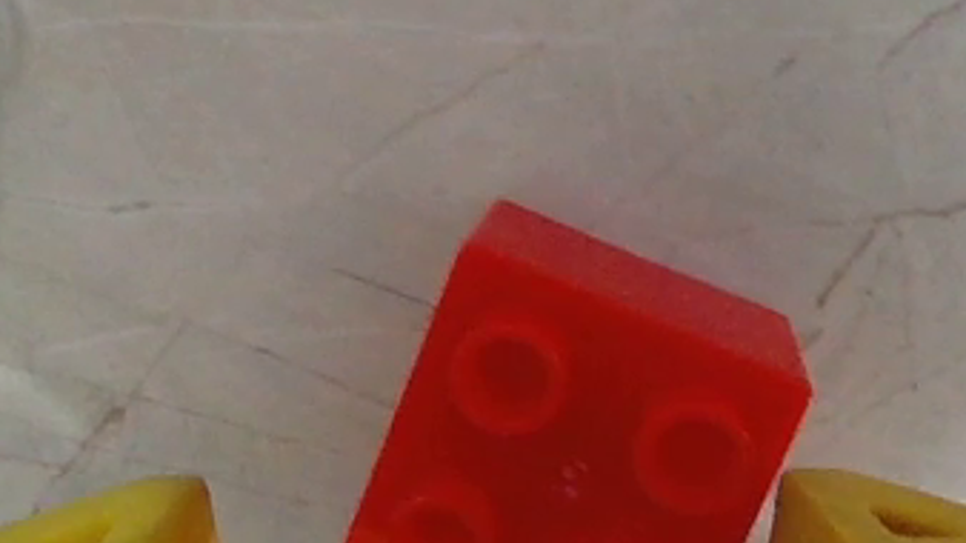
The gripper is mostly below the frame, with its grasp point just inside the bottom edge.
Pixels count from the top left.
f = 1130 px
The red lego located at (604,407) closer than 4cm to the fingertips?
Yes.
